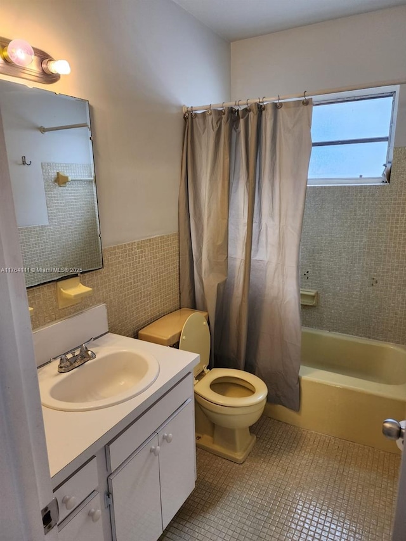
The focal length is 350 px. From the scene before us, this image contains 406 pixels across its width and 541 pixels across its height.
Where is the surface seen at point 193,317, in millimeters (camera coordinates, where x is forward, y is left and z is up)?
(2115, 55, -280)

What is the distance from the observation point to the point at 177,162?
7.44 ft

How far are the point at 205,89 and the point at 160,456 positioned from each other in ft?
7.43

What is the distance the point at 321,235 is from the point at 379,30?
1371 millimetres

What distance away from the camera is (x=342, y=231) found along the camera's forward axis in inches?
105

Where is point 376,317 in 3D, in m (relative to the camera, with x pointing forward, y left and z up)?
(2.66, -1.30, -0.35)

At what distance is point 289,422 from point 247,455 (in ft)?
1.41

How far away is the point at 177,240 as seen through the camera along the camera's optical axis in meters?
2.33

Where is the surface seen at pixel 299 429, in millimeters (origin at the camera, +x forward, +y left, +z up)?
(2318, -629, -1042)

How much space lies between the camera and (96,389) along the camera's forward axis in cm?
156

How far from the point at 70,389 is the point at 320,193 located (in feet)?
7.17

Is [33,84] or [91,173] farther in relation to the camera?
[91,173]

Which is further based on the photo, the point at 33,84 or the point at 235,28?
the point at 235,28

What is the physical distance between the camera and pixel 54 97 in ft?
4.79

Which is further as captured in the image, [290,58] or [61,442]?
[290,58]

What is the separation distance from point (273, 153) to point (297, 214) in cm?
39

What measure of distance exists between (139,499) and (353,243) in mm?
2165

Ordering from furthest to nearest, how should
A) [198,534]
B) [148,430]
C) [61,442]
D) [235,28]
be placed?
[235,28] → [198,534] → [148,430] → [61,442]

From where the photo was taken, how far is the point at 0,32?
124 cm

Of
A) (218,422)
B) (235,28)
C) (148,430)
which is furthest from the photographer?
(235,28)

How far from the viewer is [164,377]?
1.44 metres

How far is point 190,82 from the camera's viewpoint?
90.4 inches

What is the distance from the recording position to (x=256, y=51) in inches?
104
